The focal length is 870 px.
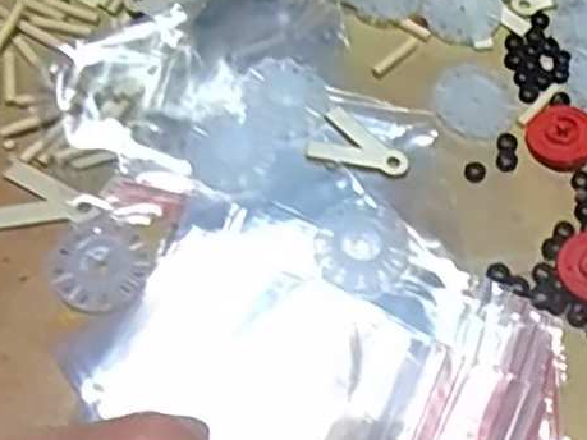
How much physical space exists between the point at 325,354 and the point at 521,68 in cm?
17.7

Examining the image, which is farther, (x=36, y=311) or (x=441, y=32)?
(x=441, y=32)

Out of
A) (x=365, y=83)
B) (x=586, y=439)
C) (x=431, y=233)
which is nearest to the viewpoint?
(x=586, y=439)

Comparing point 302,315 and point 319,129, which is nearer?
point 302,315

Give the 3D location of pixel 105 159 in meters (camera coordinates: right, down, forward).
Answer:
(-0.083, -0.027, 0.390)

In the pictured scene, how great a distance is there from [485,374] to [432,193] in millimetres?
89

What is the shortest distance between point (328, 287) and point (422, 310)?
3.9cm

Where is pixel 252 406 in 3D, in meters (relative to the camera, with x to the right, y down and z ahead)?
(-0.015, 0.069, 0.331)

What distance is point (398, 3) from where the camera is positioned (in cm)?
42.9

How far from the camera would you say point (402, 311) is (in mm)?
353

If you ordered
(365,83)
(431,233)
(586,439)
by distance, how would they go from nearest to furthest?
(586,439), (431,233), (365,83)

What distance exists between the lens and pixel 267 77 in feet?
1.314

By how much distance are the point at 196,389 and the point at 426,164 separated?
0.144 m

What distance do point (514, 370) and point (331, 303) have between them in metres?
0.076

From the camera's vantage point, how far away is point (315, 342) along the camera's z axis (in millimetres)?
345

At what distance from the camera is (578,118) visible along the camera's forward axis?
39.0 centimetres

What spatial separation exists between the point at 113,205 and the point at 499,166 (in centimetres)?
17.2

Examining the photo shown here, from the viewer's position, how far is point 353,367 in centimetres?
33.9

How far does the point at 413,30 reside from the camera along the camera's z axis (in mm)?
425

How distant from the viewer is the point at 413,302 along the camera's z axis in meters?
0.351

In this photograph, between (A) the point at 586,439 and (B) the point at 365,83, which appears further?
(B) the point at 365,83

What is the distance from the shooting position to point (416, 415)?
12.95 inches

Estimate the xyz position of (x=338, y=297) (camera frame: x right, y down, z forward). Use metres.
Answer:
(0.018, 0.031, 0.354)
